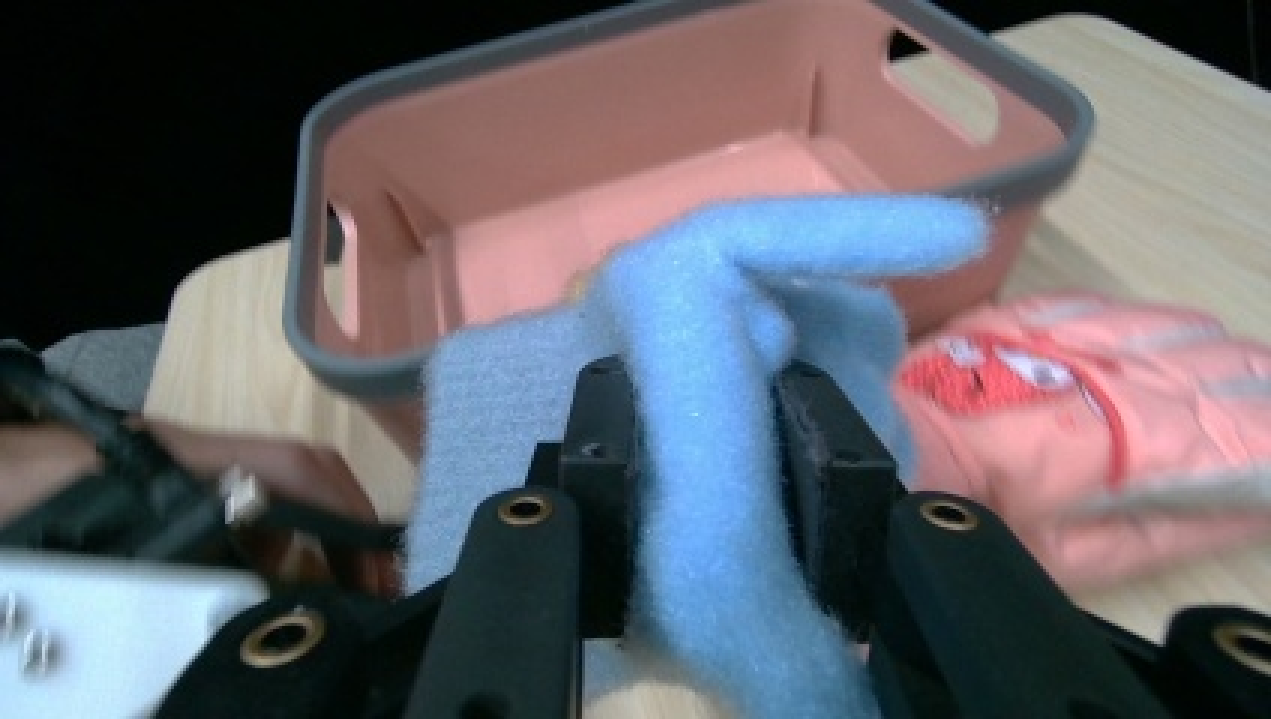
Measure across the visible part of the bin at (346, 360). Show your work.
Actual size ≈ 27.7 cm
Edges: (285, 283), (1087, 95)
Size in the image = sqrt((1087 - 285)^2 + (283 - 95)^2) = 824 px
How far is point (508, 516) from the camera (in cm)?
6.8
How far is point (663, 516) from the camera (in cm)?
7.9
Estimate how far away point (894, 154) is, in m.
0.32
